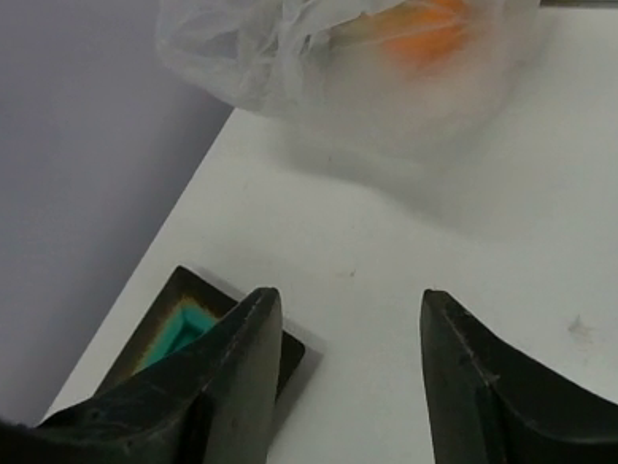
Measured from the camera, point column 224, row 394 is 9 centimetres away.
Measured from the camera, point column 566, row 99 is 47 centimetres away.
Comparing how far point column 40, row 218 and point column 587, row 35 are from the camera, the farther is point column 40, row 218.
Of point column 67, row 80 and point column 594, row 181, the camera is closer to point column 594, row 181.
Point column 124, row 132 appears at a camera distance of 72 centimetres.
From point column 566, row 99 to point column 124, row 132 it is 48 centimetres.
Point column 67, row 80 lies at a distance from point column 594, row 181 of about 53 centimetres.
